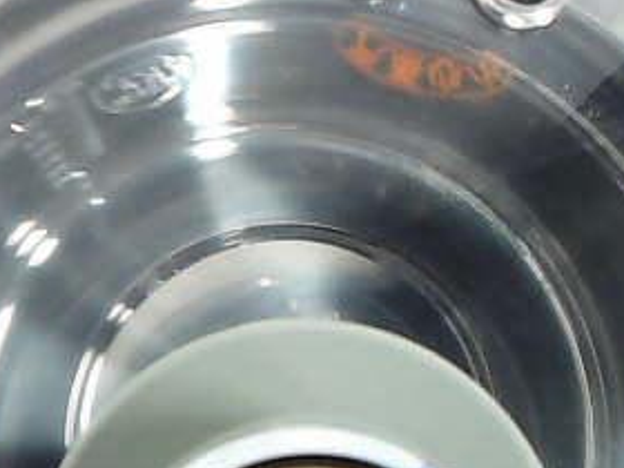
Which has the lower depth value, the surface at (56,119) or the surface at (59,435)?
The surface at (56,119).
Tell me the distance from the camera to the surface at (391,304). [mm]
About 336 mm.
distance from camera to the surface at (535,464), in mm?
About 135 mm.
